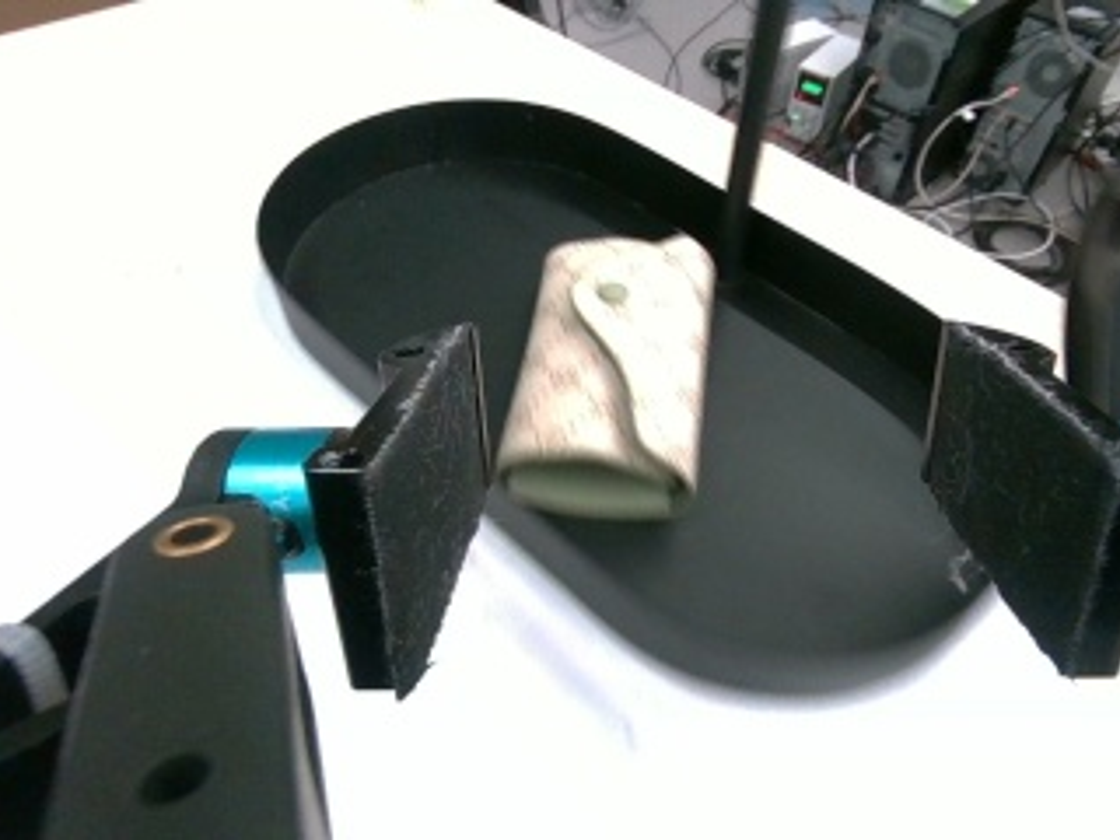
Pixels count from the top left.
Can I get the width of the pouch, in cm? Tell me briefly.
It's about 5.7 cm across.
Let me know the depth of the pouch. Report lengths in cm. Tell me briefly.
That's 23.0 cm.
